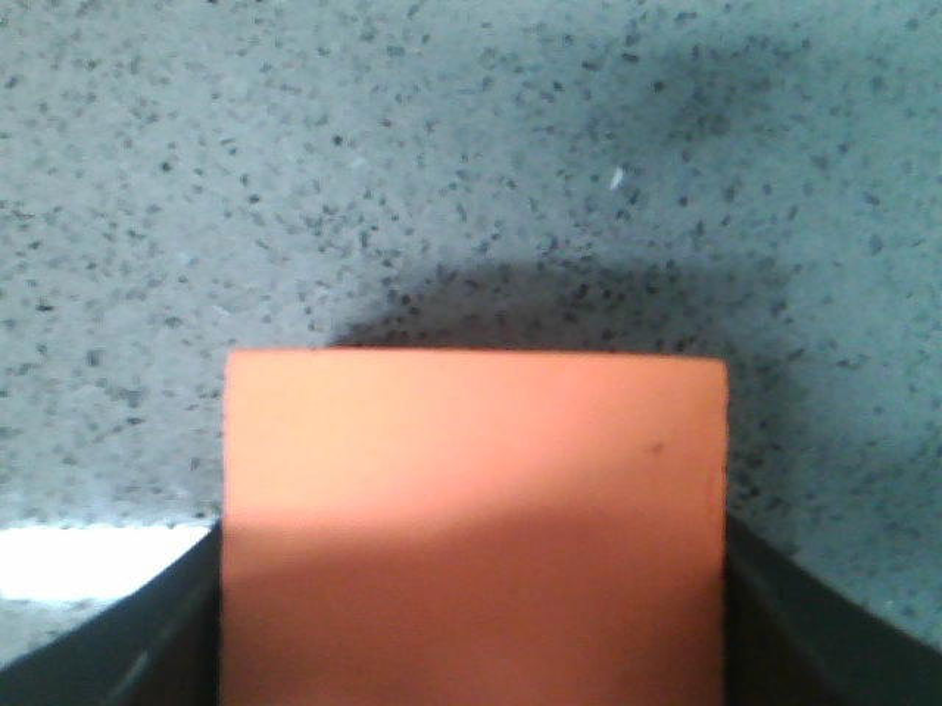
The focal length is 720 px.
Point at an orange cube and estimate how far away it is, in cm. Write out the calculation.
Position in the image: (473, 487)
Edge pixels: (224, 527), (723, 527)
Apparent size = 723 - 224 = 499 px
Actual size: about 5.9 cm
Distance from the camera = focal length * actual size / apparent size = 720 * 5.9 / 499 = 8.5 cm
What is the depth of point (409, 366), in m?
0.09
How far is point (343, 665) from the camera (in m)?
0.09
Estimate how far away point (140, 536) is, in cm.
14.6
